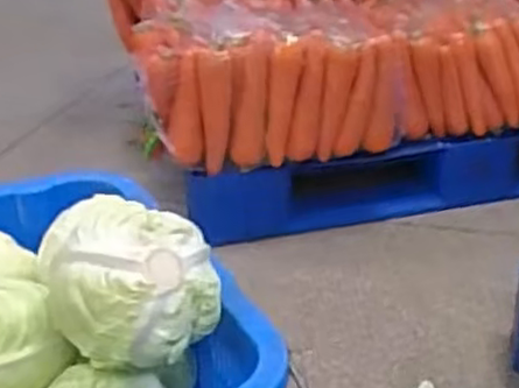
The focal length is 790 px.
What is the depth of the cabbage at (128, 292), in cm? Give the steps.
Edge pixels: (41, 280), (220, 280)
Real span ≈ 15.1 cm
Span in pixels = 220 - 41 = 179 px
Distance from the camera = focal length × real span / span in pixels = 790 × 15.1 / 179 = 66.6 cm
